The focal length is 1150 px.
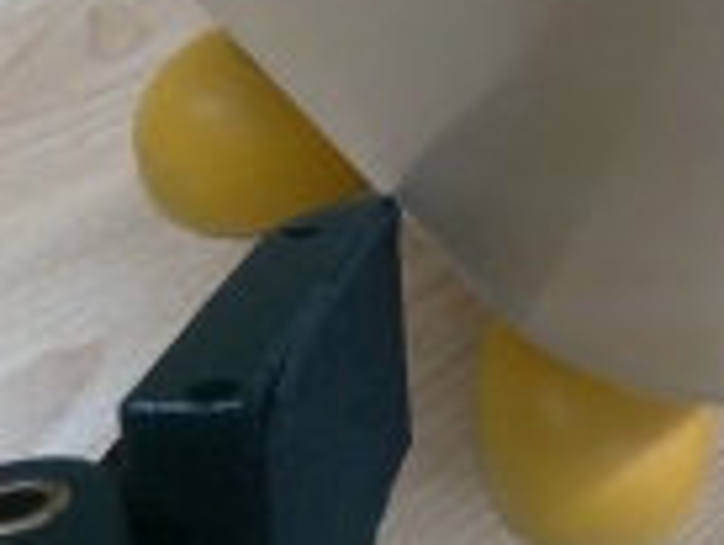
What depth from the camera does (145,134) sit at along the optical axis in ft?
0.63

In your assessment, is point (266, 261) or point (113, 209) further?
point (113, 209)

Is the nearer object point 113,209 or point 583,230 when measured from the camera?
point 583,230

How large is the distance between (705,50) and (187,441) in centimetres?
4.1

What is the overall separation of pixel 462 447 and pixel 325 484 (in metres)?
0.09

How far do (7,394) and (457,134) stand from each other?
0.12 meters

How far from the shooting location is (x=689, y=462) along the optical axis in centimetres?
15.7

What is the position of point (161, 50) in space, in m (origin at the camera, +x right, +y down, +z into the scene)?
(-0.035, -0.040, 0.219)

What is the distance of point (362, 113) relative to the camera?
8.6 cm

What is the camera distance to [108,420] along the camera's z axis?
0.577 ft

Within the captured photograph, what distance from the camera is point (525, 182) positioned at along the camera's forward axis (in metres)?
0.08

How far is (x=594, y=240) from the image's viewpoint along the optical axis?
8.3 cm

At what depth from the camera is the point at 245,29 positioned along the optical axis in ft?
0.31

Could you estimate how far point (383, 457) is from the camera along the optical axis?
0.10m

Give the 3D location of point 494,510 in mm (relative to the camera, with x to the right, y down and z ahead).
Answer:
(19, 34, 164)

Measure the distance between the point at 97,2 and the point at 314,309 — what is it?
157 millimetres

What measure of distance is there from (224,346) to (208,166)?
111 millimetres

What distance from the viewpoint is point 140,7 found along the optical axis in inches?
8.88

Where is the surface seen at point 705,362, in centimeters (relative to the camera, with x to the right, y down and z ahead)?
(3.1, 0.8, 10.2)

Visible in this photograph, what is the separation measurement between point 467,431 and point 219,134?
6.1cm
